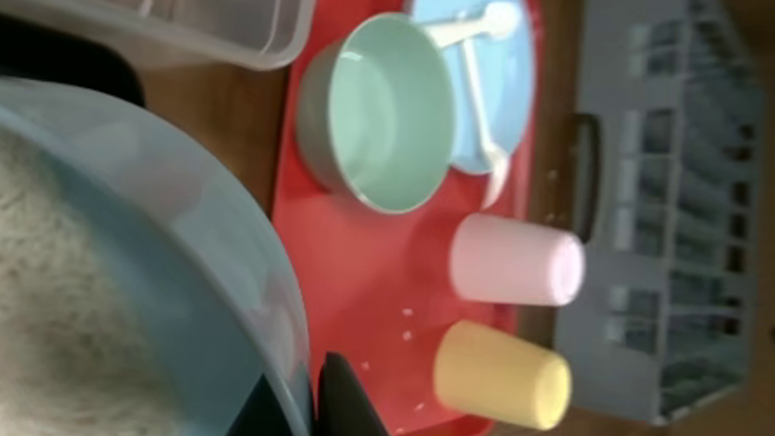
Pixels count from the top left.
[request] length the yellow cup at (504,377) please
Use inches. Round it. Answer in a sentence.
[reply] The physical length of the yellow cup at (504,377) comes to roughly 4 inches.
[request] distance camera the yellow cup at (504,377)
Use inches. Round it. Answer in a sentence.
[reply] The yellow cup at (504,377) lies at roughly 16 inches from the camera.
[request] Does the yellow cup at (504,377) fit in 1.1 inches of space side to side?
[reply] no
